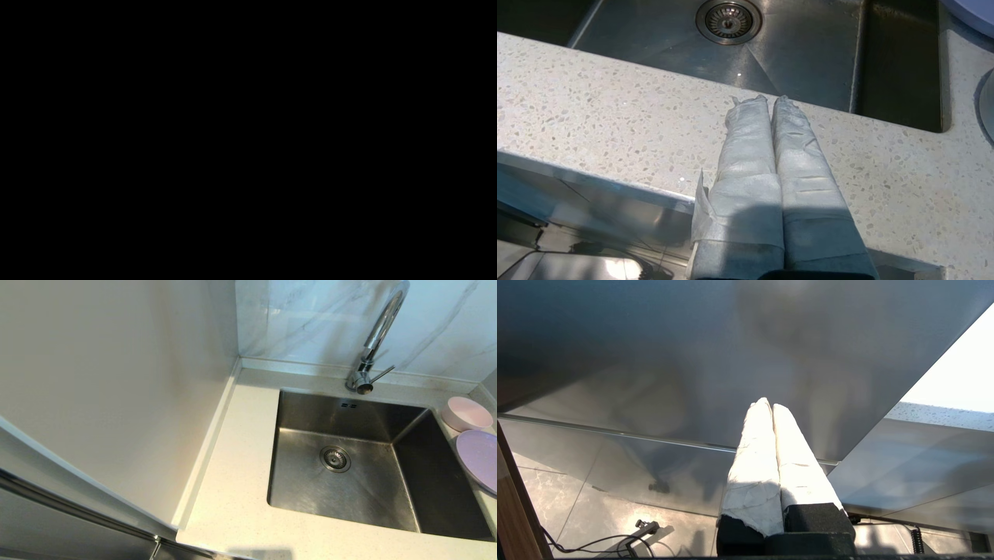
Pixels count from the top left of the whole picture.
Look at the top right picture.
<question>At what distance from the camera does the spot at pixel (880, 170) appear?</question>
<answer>9.6 inches</answer>
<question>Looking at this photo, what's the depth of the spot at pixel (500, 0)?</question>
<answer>16.0 inches</answer>
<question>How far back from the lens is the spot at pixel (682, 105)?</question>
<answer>10.2 inches</answer>
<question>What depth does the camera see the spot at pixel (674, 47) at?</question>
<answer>22.9 inches</answer>
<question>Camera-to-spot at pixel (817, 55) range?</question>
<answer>23.2 inches</answer>
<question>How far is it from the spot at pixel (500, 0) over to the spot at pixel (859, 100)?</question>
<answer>20.4 inches</answer>
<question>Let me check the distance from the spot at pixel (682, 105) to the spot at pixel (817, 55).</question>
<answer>15.5 inches</answer>
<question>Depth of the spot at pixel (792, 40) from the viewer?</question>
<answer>23.6 inches</answer>
